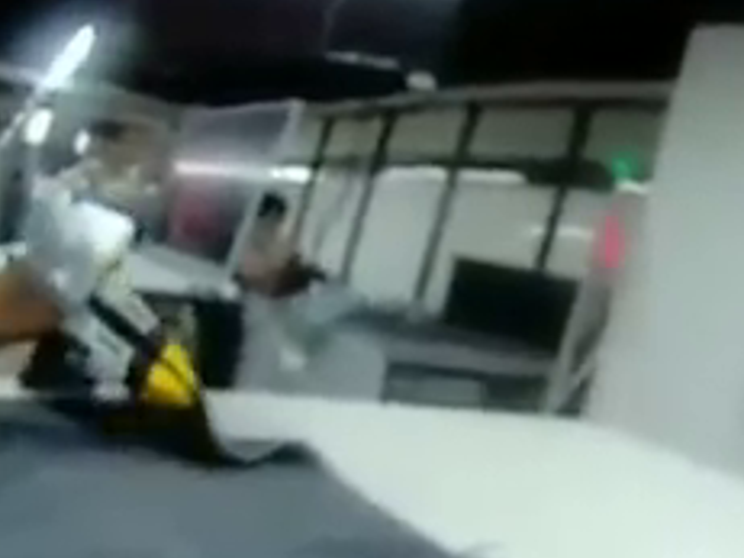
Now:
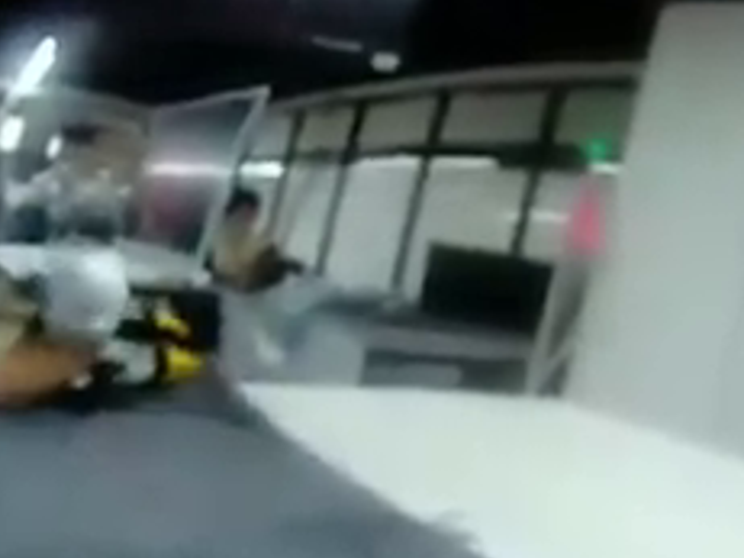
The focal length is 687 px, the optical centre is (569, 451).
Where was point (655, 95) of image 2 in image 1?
[683, 116]
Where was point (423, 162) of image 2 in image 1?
[450, 175]
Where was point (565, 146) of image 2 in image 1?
[591, 164]
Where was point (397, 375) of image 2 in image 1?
[419, 390]
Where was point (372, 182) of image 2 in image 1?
[398, 192]
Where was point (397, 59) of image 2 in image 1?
[433, 79]
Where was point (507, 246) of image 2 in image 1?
[531, 262]
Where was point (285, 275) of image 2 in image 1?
[309, 283]
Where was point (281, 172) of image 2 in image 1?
[309, 177]
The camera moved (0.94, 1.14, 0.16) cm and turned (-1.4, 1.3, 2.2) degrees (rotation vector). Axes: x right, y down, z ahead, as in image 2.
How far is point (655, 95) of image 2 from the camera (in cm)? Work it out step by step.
Match in image 1: (683, 116)
Lens distortion: too large to triangulate
Estimated depth ≈ 297.1 cm
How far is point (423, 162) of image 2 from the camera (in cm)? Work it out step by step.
Match in image 1: (450, 175)
Lens distortion: too large to triangulate
Estimated depth ≈ 471.1 cm
